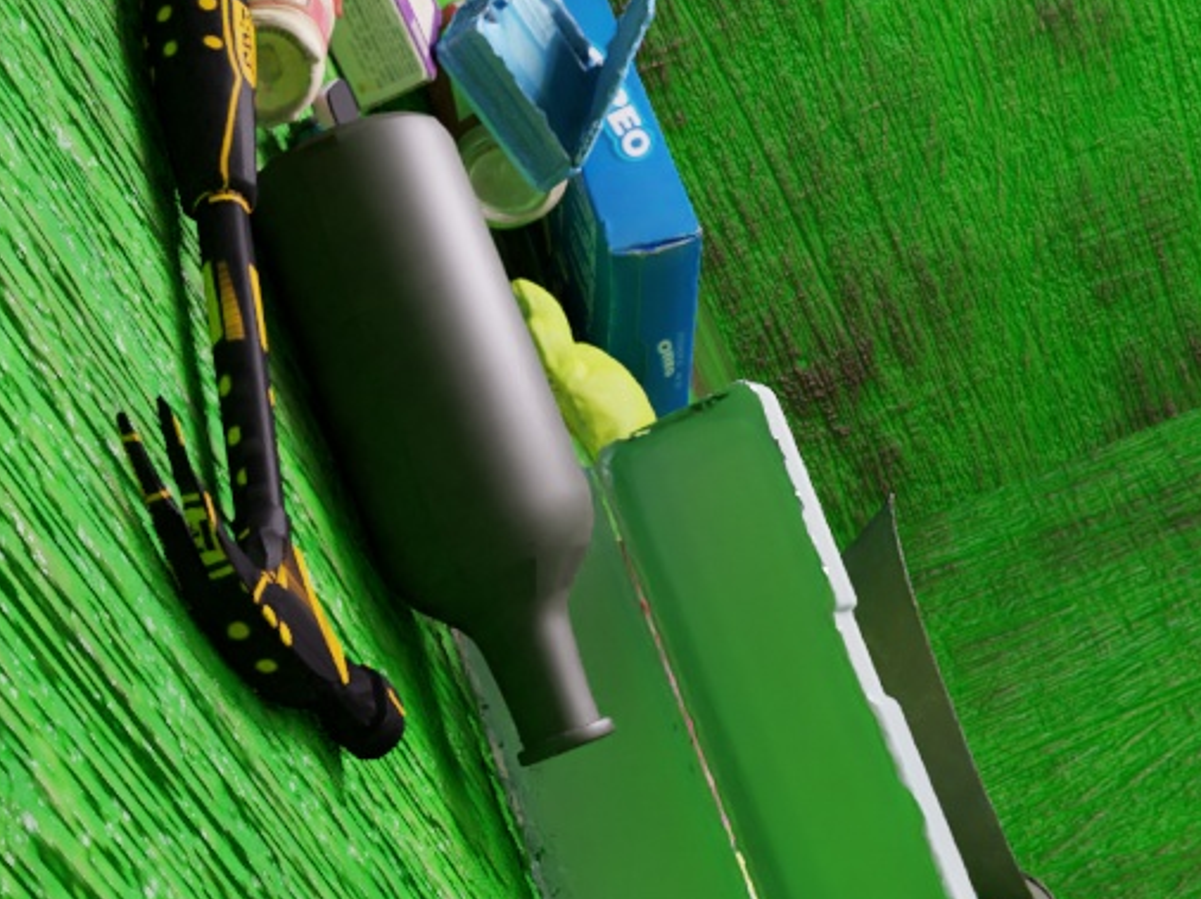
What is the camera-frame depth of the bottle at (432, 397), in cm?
69.3
